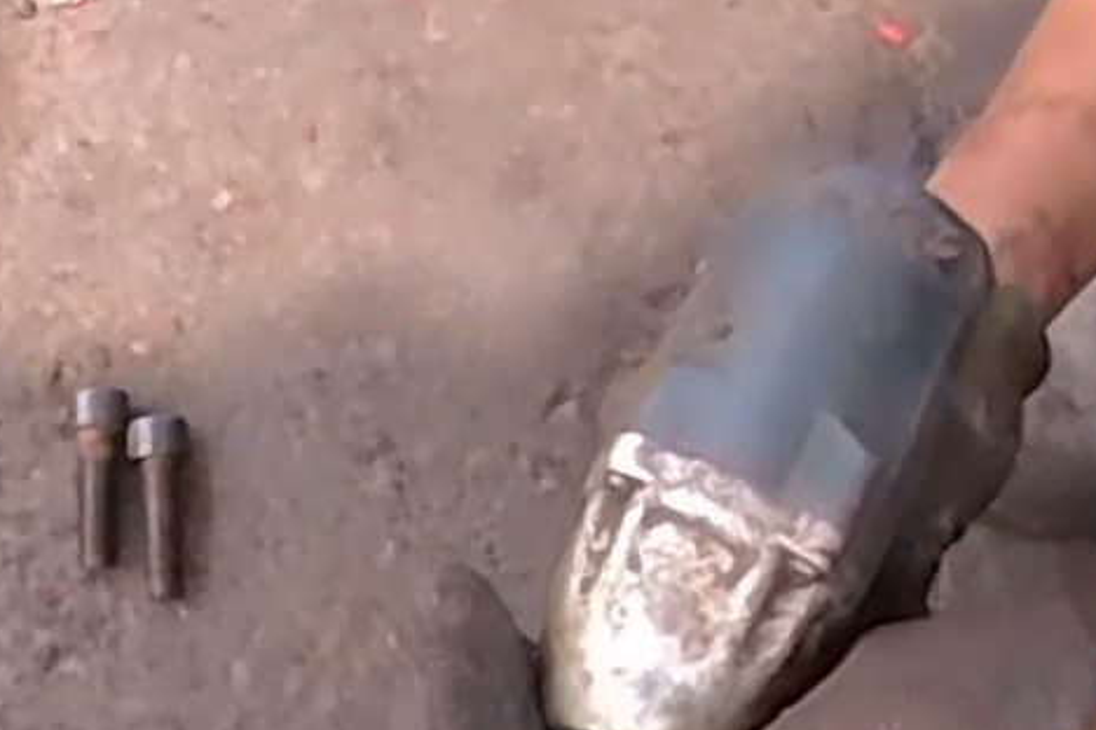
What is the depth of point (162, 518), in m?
0.599
